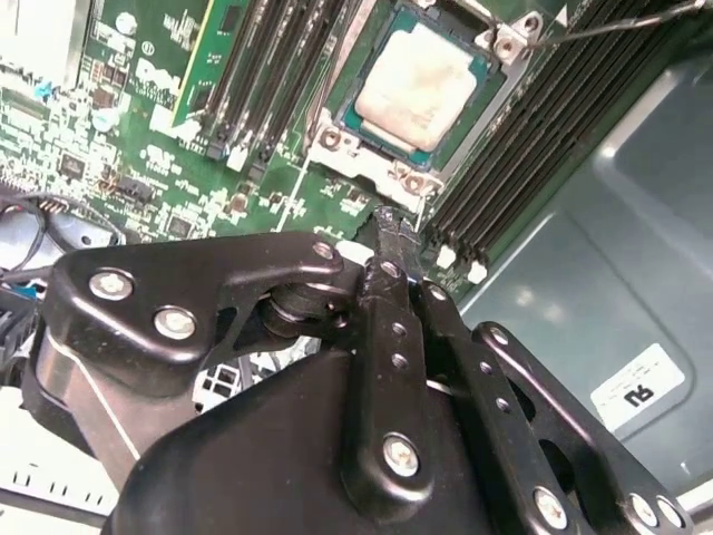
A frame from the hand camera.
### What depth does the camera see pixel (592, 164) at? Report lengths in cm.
Somewhere near 21.2 cm.

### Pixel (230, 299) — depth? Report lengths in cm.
8.9 cm, roughly.

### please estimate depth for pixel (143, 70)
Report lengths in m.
It's about 0.195 m away.

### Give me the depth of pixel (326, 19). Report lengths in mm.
That's 181 mm.

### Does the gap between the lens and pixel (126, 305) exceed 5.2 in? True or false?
false

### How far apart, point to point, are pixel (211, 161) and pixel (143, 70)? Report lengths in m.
My estimate is 0.048 m.

